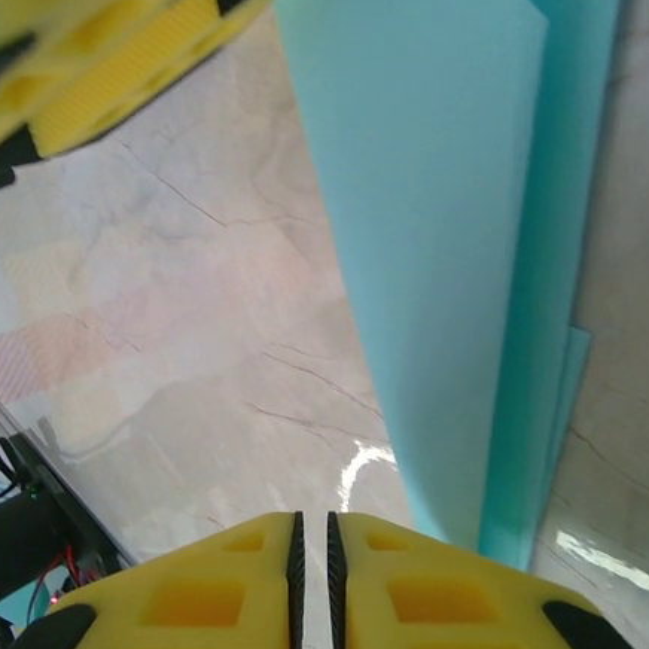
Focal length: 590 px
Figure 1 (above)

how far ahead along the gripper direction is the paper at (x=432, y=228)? 20 mm.
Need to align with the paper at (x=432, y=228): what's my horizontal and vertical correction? 18 mm to the right and 45 mm up.
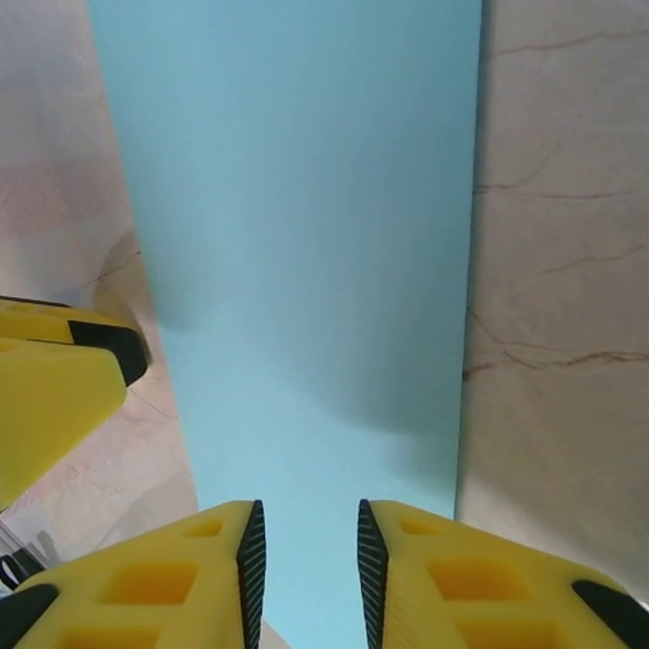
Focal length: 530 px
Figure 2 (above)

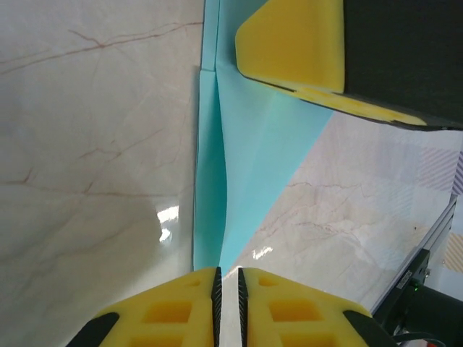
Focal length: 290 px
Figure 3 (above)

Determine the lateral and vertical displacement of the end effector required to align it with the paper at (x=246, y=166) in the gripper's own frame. 7 mm to the right and 22 mm up.
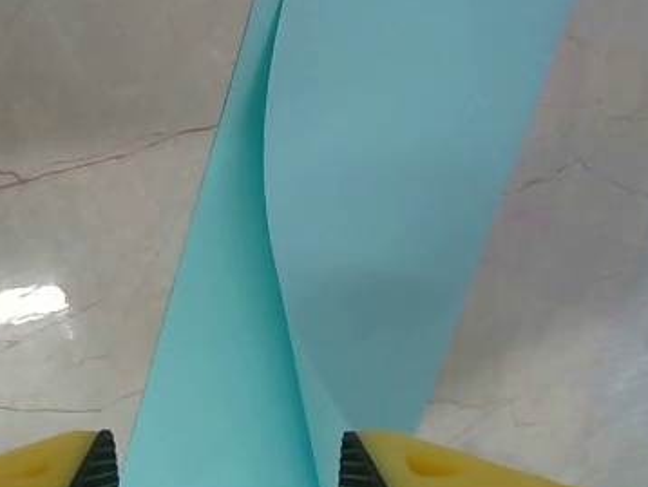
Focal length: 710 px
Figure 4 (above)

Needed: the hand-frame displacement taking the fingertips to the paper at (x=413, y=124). 43 mm to the right, 17 mm up and 84 mm forward.
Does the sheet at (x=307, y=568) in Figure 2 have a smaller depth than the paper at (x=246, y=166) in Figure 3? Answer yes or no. No.
